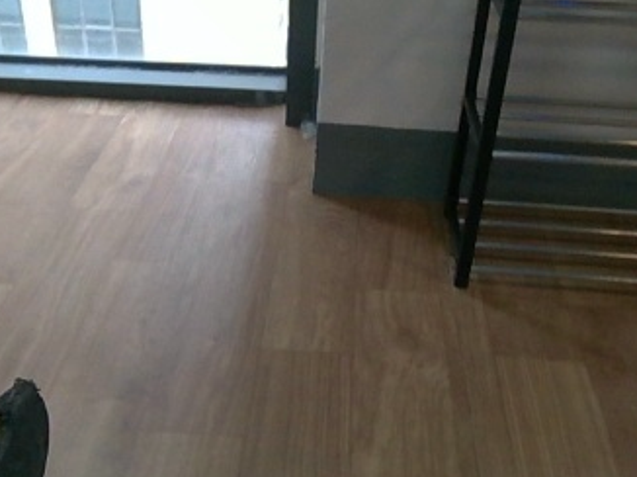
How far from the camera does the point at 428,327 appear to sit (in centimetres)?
91.8

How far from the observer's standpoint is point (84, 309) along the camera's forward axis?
922 millimetres

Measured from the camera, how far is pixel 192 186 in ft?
3.926

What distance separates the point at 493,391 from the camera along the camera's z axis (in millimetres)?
829

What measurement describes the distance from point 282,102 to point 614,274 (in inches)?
29.10

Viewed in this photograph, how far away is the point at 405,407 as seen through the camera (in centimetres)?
80.7

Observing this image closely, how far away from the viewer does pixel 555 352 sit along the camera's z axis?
2.915ft

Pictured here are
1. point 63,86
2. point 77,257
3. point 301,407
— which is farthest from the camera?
point 63,86

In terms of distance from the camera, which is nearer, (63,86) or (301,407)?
(301,407)

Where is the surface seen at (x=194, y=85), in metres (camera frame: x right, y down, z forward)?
(-0.248, -0.305, 1.548)

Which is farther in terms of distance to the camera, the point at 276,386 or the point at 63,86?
the point at 63,86

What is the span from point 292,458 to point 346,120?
1.995 feet

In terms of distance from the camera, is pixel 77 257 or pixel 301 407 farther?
pixel 77 257

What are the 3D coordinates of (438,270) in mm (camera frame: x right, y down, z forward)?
(155, 42, 1021)

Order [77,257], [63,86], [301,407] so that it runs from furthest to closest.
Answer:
[63,86] → [77,257] → [301,407]

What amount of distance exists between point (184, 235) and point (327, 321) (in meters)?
0.270

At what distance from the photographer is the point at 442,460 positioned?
2.460 ft

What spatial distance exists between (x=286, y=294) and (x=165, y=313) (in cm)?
15.0

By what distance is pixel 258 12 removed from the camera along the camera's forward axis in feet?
5.607

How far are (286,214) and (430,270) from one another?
0.779 ft

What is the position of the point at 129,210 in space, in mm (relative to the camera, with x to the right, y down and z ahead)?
(-276, -41, 1131)

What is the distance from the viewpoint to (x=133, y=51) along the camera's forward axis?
1.760m

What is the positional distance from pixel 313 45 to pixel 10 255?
693 millimetres
